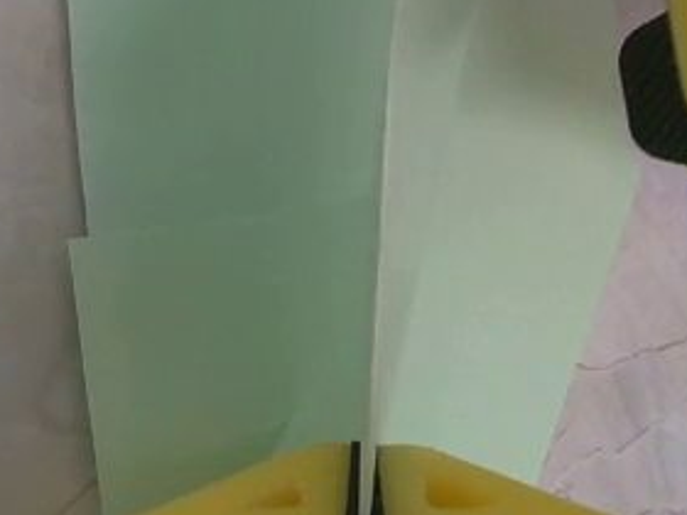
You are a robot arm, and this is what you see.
1. How far does the spot at pixel (479, 427) lie from the point of view of this shot (cm)?
12.8 cm
2. How much distance separates the camera from the spot at pixel (204, 293) (cm)?
10.4 cm
3. From this vantage point, how far off is the spot at pixel (675, 275) (cm)?
15.9 cm
4. Along the viewing direction, how far away is the spot at pixel (509, 239) (cm)?
13.4 cm
5. How far would I have to move to get from the spot at pixel (646, 187) to the spot at pixel (226, 339) in a straight line (cm)?
8.2 cm
